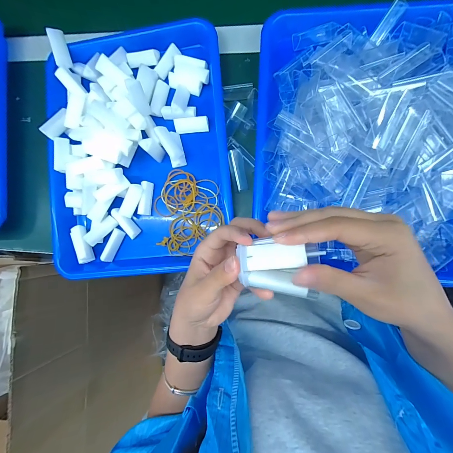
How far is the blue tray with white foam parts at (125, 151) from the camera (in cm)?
32.9
